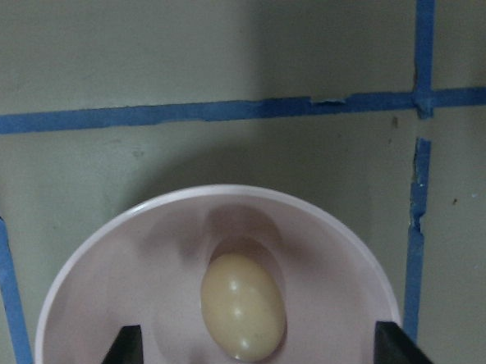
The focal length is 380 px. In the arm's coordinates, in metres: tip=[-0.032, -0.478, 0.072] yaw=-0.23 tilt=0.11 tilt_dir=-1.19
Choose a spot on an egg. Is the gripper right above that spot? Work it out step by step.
Egg: pixel (242, 303)
Going straight down, the gripper lands at: (246, 301)
Gap right in the image ≈ -0.002 m
Gap up in the image ≈ -0.001 m
Image right, in the arm's axes = (cos(yaw), sin(yaw)) = (cos(-0.23), sin(-0.23)) = (0.974, -0.228)
Image up, in the arm's axes = (-sin(yaw), cos(yaw)) = (0.228, 0.974)
Move = gap right · image right + gap up · image up = -0.002 · (0.974, -0.228) + (-0.001) · (0.228, 0.974) = (-0.002, -0.001) m
Target = tip + move = (-0.032, -0.478) + (-0.002, -0.001) = (-0.034, -0.479) m
Length of the move = √((-0.002)² + (-0.001)²) = 0.002 m
Lined up (within 0.02 m)? 0.002 < 0.02, so yes
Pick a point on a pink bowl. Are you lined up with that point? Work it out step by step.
Pink bowl: pixel (136, 272)
Going straight down, the gripper lands at: (246, 301)
Gap right in the image ≈ -0.057 m
Gap up in the image ≈ 0.010 m
Image right, in the arm's axes = (cos(yaw), sin(yaw)) = (cos(-0.23), sin(-0.23)) = (0.974, -0.228)
Image up, in the arm's axes = (-sin(yaw), cos(yaw)) = (0.228, 0.974)
Move = gap right · image right + gap up · image up = -0.057 · (0.974, -0.228) + 0.010 · (0.228, 0.974) = (-0.053, 0.023) m
Target = tip + move = (-0.032, -0.478) + (-0.053, 0.023) = (-0.085, -0.455) m
Length of the move = √((-0.053)² + 0.023²) = 0.058 m
Lined up (within 0.02 m)? 0.058 ≥ 0.02, so no
